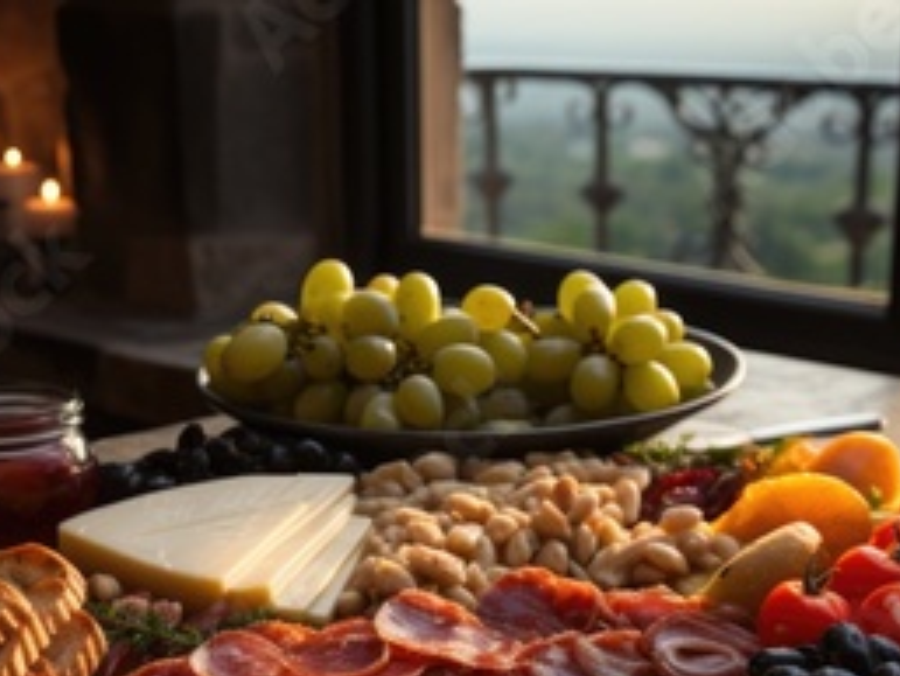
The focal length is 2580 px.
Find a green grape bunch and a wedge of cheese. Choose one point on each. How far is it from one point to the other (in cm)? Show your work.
Green grape bunch: at (457, 355), depth ≈ 124.6 cm
Wedge of cheese: at (215, 537), depth ≈ 108.5 cm
Offset in the image plane ≈ 14.0 cm
Depth offset = 124.6 − 108.5 = 16.1 cm
Total distance = √(offset in the image plane² + depth offset²) = √(14.0² + 16.1²) = 21.3 cm
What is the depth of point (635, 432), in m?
1.237
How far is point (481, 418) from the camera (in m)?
1.253
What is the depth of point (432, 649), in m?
0.965
